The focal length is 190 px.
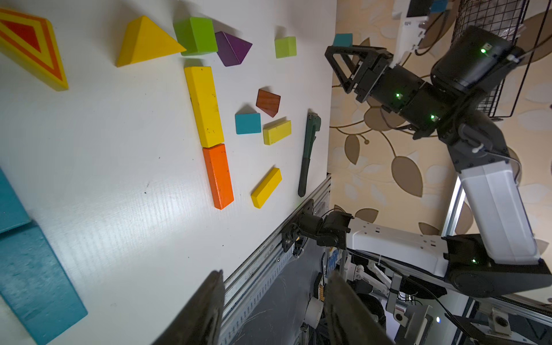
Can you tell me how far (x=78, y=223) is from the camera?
6.58 inches

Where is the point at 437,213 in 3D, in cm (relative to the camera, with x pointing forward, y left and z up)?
(66.0, -55.6, -13.4)

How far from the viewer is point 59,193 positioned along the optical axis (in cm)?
15.5

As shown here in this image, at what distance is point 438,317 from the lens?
670mm

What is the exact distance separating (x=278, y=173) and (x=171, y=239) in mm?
234

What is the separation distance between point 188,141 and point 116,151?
75 millimetres

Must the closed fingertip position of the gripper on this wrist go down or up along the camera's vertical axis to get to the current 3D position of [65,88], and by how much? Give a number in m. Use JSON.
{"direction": "up", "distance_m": 0.104}

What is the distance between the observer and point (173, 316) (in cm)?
26.0

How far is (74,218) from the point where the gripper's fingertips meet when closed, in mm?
186

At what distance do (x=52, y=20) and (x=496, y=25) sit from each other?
68.2 centimetres

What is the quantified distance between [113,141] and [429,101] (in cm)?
40.5

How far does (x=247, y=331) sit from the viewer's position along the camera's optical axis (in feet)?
1.39

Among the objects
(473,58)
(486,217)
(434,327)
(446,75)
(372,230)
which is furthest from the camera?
(434,327)

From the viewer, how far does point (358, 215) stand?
2.663ft

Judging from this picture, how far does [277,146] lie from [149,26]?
0.29 m

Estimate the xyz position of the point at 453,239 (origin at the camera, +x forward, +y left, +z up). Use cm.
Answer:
(39.0, -36.1, -12.7)

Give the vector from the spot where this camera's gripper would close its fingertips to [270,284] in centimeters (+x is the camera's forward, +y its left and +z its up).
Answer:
(38.7, 1.3, -21.2)

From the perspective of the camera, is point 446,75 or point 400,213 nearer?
point 446,75

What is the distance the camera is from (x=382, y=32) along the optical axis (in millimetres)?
607

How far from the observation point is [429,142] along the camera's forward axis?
0.62 meters

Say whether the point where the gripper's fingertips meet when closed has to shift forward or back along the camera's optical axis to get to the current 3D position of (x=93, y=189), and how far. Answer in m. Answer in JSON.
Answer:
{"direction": "forward", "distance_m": 0.076}

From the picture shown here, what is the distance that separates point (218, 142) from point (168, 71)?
3.67 inches

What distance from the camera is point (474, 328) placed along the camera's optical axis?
23.36 inches

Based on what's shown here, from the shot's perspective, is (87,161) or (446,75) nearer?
(87,161)

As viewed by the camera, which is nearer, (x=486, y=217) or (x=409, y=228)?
(x=486, y=217)

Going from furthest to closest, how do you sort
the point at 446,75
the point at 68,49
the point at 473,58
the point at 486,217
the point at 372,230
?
the point at 372,230 > the point at 486,217 > the point at 446,75 > the point at 473,58 > the point at 68,49

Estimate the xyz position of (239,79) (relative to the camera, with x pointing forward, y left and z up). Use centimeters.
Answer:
(29.9, 5.7, 13.4)
